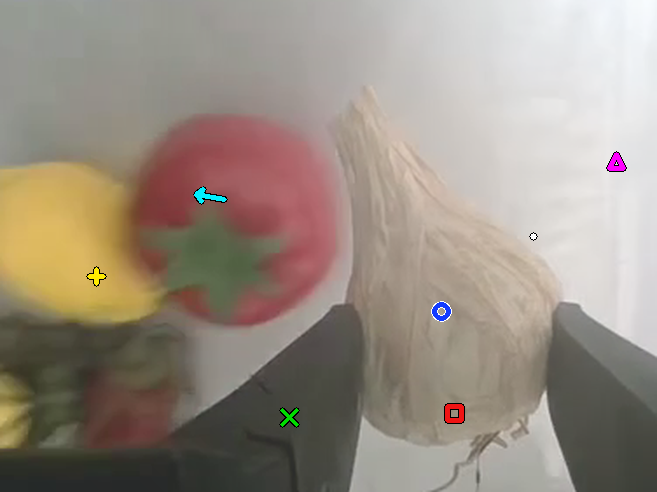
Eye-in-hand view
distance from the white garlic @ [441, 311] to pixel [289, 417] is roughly 3.9 cm
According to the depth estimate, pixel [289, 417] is 6.6 cm from the camera.
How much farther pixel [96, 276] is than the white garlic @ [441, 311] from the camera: 9.0 cm.
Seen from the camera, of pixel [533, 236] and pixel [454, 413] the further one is pixel [533, 236].
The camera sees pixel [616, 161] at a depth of 18.3 cm.
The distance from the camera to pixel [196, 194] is 15.2 cm.
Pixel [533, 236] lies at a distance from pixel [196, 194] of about 11.9 cm.
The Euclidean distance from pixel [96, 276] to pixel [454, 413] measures 13.0 cm.
